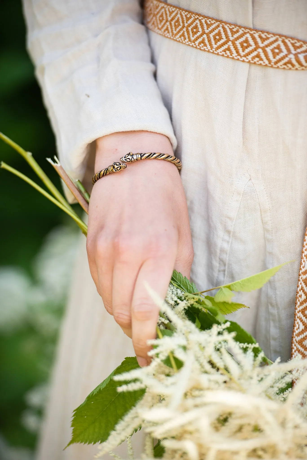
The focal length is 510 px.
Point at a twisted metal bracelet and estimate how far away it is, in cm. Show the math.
Pixel: (135, 158)
Endpoints: (95, 174), (178, 158)
Apparent size = √((178 - 95)² + (174 - 158)²) = 85 px
True size ≈ 6.3 cm
Distance = focal length × true size / apparent size = 510 × 6.3 / 85 = 37.8 cm
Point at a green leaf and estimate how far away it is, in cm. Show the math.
Pixel: (104, 408)
Endpoints: (69, 445), (138, 365)
Apparent size = √((138 - 69)² + (445 - 365)²) = 106 px
True size ≈ 7.3 cm
Distance = focal length × true size / apparent size = 510 × 7.3 / 106 = 35.1 cm
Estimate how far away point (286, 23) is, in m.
0.373
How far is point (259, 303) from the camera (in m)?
0.452
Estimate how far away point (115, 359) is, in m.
0.530
